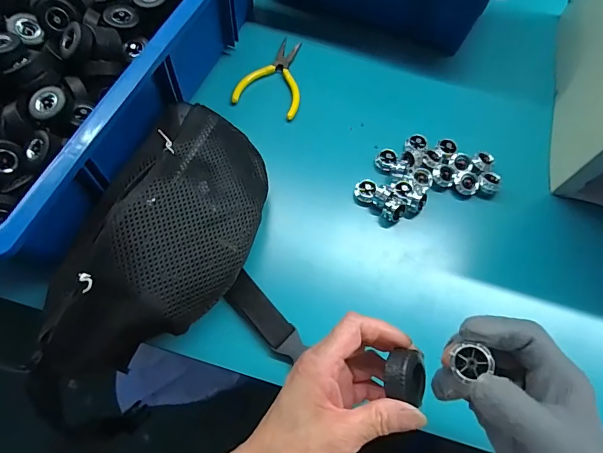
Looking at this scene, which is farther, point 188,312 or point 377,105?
point 377,105

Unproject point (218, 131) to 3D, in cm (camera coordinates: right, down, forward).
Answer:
(-8.4, -9.6, 40.9)

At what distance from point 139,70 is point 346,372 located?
306 mm

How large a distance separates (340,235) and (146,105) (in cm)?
23.0

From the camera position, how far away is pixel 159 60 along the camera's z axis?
370 millimetres

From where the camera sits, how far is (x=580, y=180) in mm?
415

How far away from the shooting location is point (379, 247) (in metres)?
0.423

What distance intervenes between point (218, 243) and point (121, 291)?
86mm

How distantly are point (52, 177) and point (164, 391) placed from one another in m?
0.581

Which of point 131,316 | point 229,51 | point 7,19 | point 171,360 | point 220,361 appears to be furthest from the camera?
point 171,360

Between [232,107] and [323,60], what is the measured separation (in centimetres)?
13.5

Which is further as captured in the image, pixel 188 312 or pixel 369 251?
pixel 369 251

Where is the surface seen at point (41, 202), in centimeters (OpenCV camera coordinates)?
(-19.5, -1.8, 30.3)

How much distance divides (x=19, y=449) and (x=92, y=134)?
986 millimetres

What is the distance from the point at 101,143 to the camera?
0.336 m

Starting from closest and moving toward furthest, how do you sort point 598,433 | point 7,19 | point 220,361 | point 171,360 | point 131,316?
point 598,433 < point 131,316 < point 220,361 < point 7,19 < point 171,360

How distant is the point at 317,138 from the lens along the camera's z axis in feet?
1.549

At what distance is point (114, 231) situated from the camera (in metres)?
0.312

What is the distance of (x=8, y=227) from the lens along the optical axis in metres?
0.291

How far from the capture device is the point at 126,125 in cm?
36.1

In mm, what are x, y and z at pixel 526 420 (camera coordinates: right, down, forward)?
(127, 109, 228)

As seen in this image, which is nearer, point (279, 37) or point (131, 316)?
point (131, 316)

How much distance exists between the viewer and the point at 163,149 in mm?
372
